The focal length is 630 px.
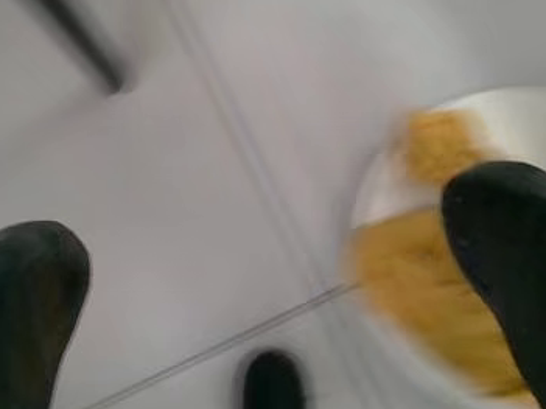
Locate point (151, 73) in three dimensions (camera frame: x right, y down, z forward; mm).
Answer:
(-129, -139, 678)

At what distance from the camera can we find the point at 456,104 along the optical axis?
68.2 centimetres

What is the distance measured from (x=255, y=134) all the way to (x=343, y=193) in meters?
0.11

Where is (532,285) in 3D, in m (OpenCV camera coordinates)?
(0.032, 0.010, 0.085)

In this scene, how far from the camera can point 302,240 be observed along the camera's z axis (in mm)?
653

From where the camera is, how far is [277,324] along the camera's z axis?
0.65m

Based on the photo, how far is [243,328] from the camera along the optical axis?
2.100ft

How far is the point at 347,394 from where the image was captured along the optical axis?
0.65 meters

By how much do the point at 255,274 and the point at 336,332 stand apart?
9.7 centimetres

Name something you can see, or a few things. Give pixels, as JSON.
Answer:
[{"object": "yellow cloth", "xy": [441, 272]}]

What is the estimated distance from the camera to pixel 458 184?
0.11 meters

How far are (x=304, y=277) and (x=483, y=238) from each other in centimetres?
55.5

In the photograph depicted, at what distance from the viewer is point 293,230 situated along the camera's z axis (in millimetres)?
654

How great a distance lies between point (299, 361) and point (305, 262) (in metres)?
0.10

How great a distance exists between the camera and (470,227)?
10.3 centimetres
